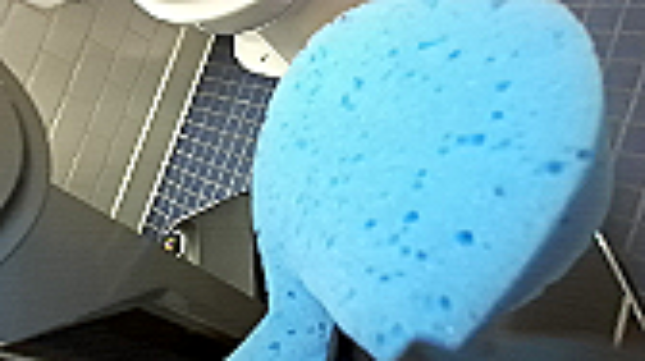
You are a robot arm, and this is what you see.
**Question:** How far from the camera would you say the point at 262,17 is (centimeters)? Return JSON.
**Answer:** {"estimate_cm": 54.1}

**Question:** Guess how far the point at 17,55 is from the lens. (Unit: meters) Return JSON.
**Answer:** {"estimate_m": 0.724}

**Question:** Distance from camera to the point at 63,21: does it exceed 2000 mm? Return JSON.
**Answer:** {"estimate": false}

